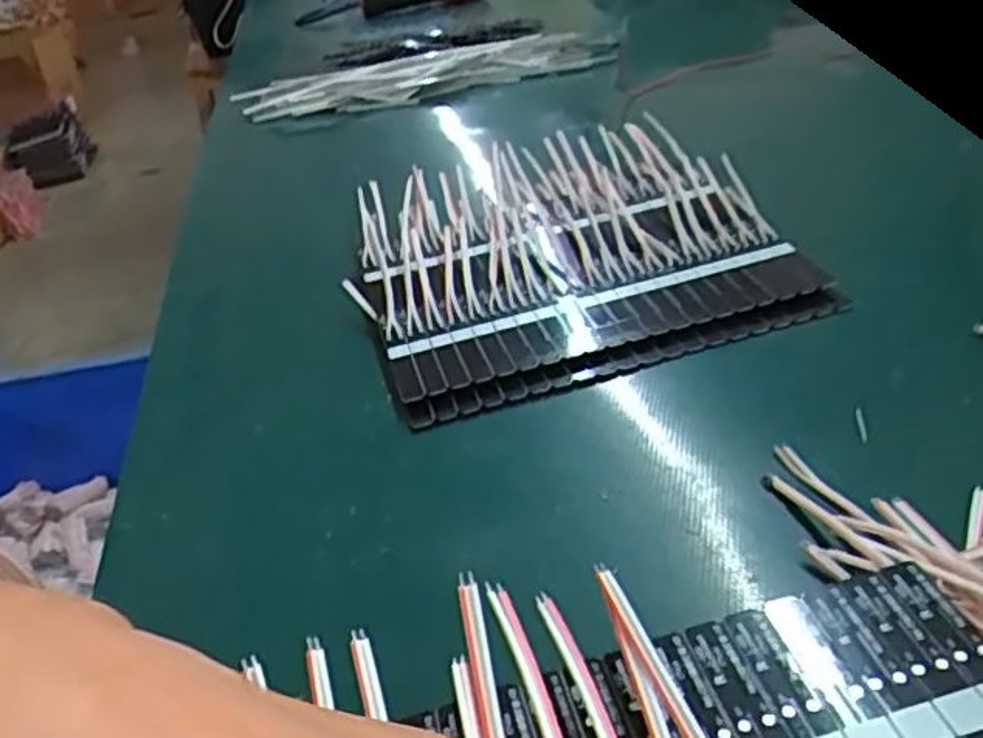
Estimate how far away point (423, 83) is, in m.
0.712
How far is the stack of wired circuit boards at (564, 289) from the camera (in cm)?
40.5
